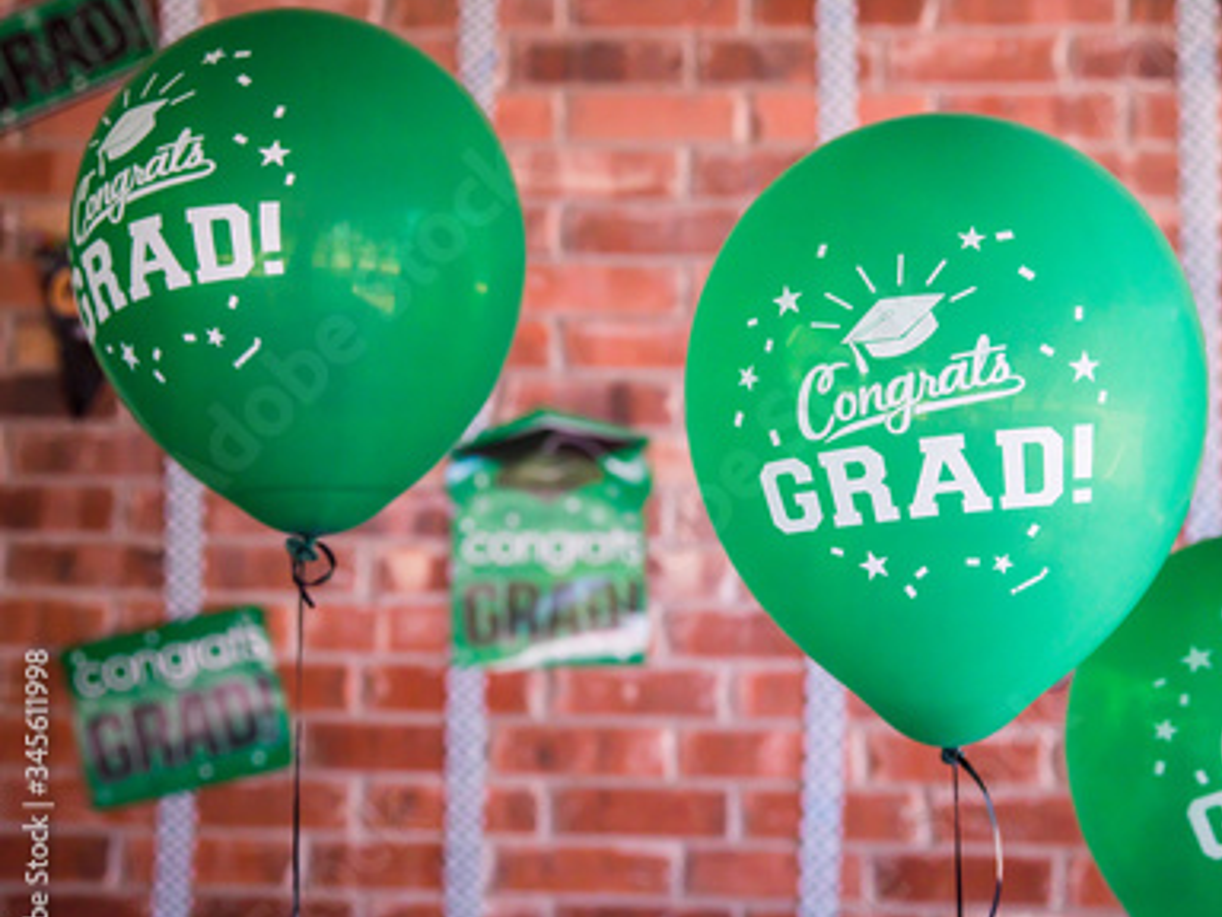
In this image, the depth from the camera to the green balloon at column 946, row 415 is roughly 101.7 cm.
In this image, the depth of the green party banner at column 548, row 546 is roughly 166.5 cm.
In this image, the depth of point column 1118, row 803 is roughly 124.5 cm.
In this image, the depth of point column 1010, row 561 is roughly 103.4 cm.
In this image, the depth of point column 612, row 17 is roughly 168.9 cm.
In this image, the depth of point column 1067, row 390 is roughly 102.3 cm.
